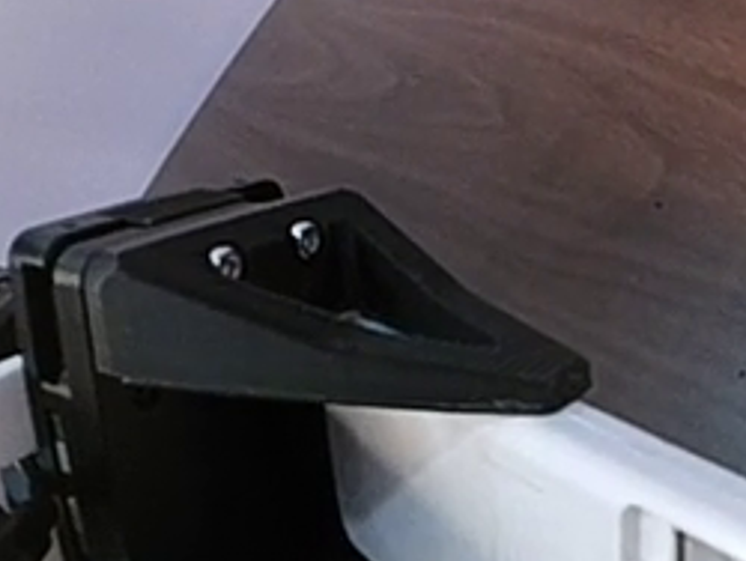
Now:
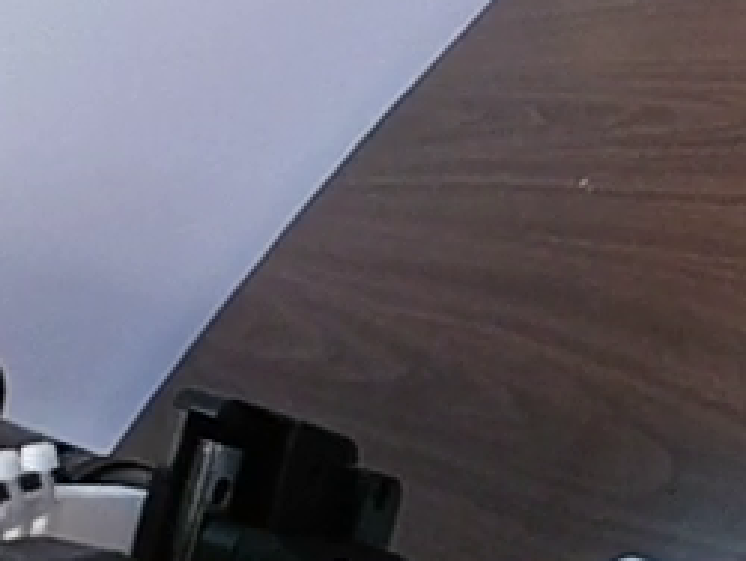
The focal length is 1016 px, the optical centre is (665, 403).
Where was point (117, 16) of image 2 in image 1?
out of view
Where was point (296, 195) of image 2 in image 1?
out of view
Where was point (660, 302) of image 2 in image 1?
out of view
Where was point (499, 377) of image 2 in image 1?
[486, 74]
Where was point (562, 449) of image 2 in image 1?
[539, 155]
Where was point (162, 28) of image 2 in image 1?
out of view
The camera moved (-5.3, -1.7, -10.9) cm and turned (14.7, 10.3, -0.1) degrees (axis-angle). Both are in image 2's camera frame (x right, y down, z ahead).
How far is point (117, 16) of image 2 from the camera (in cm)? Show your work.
In image 1: out of view, so can't triangulate
Depth ≈ 61.0 cm
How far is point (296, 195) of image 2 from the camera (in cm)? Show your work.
In image 1: out of view, so can't triangulate
Depth ≈ 74.8 cm
